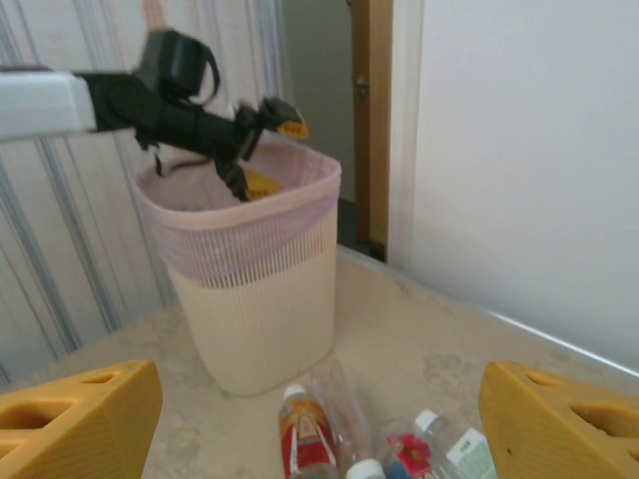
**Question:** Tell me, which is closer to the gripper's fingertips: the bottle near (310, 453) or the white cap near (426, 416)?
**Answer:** the bottle

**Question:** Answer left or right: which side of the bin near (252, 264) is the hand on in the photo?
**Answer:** right

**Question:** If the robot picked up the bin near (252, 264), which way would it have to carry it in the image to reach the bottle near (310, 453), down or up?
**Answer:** down

